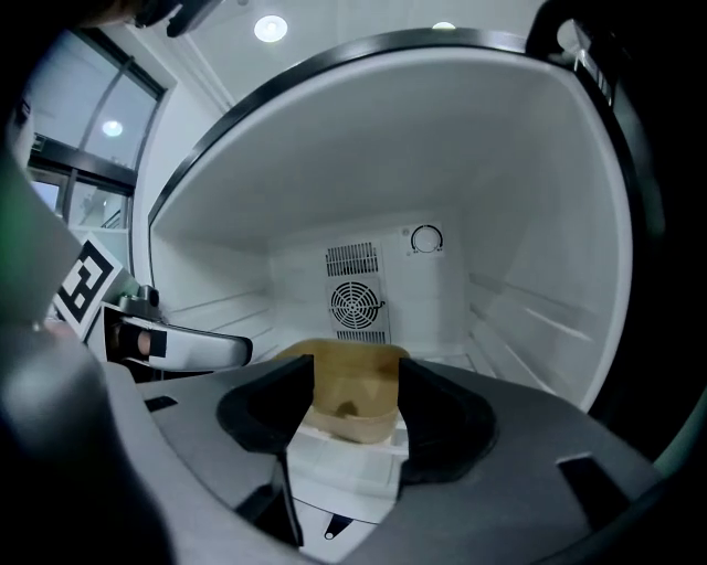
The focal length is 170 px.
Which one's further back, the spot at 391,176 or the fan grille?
fan grille
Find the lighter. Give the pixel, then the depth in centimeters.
Not in the image
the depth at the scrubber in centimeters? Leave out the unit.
Not in view
